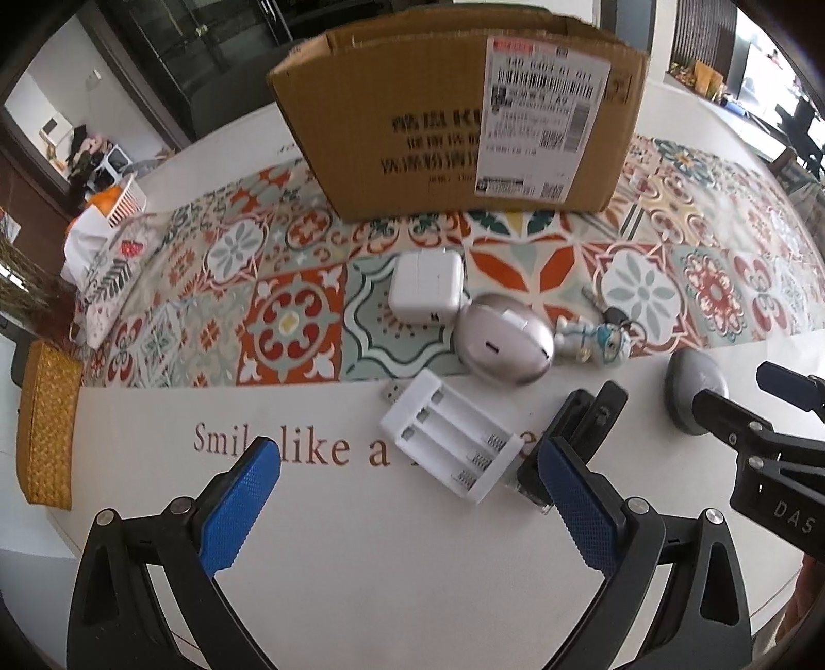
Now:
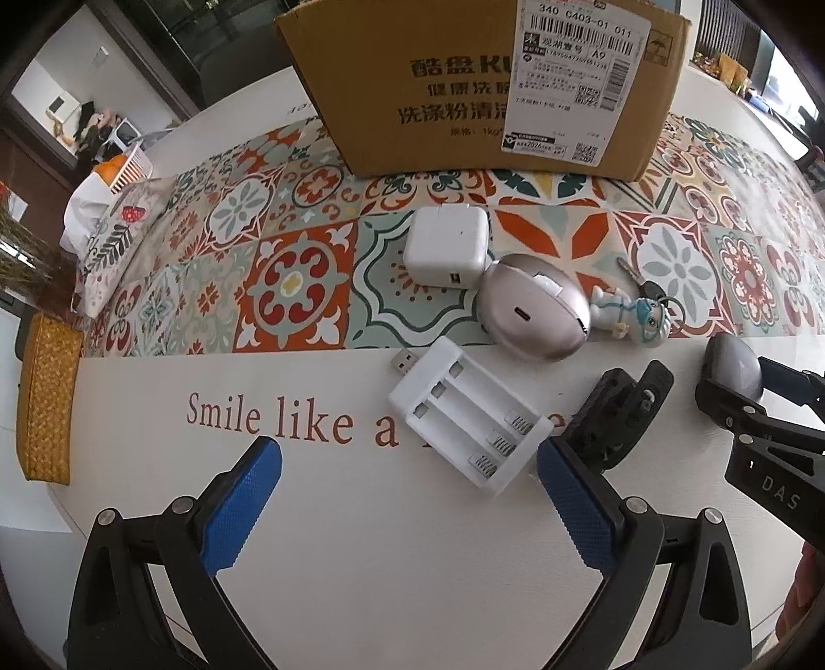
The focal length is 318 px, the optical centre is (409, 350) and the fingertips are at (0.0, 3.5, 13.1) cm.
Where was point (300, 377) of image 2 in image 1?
[300, 407]
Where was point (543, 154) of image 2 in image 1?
[513, 195]
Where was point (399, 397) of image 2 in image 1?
[389, 422]
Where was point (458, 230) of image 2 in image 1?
[436, 274]
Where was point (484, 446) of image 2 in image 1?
[464, 462]
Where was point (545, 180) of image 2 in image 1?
[516, 218]
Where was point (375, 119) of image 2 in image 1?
[360, 171]
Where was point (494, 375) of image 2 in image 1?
[470, 401]
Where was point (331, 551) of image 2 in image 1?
[331, 560]
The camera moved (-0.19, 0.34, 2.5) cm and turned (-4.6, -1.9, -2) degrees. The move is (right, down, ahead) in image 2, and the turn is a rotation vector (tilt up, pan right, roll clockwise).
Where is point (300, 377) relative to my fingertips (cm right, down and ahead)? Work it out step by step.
Same point in image 1: (300, 407)
Lens distortion: too large to triangulate
Depth by eye: about 18.9 cm
Right of the camera: about -6.7 cm
Down from the camera: about 1.6 cm
Offset = (right, down, depth) - fingertips = (-6.7, 1.6, 18.9) - (0.0, 3.5, 13.1) = (-6.7, -1.9, 5.8) cm
Between the fingers? no
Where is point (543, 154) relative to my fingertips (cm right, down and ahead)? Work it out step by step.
Same point in image 1: (513, 195)
Lens distortion: too large to triangulate
Depth by eye: about 17.4 cm
Right of the camera: about 9.2 cm
Down from the camera: about -13.5 cm
Offset = (right, down, depth) - fingertips = (9.2, -13.5, 17.4) - (0.0, 3.5, 13.1) = (9.2, -17.0, 4.3) cm
Between the fingers? no
